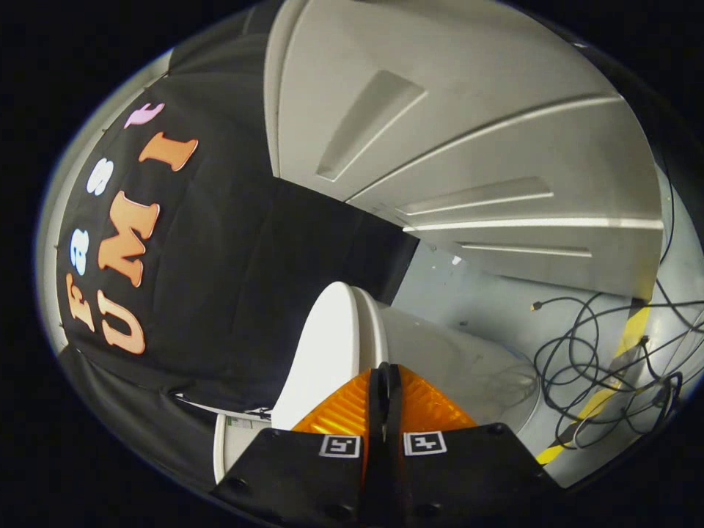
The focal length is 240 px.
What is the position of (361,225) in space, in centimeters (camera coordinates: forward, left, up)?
(111.3, -4.0, 20.7)

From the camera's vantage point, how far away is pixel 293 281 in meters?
1.10

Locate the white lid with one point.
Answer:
(323, 352)

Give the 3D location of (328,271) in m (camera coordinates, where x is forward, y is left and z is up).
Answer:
(1.146, 0.111, -0.041)

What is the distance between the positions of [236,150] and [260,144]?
10.6 centimetres

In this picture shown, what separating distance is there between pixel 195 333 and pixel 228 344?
7.77 inches

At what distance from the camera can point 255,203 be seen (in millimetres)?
921

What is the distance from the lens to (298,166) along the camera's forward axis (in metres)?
0.32

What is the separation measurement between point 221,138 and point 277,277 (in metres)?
0.77

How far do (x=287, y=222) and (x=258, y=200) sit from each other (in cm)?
16.8

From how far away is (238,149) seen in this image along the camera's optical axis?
0.81 metres

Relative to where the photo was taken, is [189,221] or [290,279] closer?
[189,221]

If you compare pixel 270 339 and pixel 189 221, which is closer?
pixel 189 221

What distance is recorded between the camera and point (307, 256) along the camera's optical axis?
1083 mm

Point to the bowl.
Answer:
(466,367)

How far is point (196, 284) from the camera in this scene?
94.2 cm

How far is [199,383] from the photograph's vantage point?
110.1cm

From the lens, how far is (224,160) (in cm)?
80.4
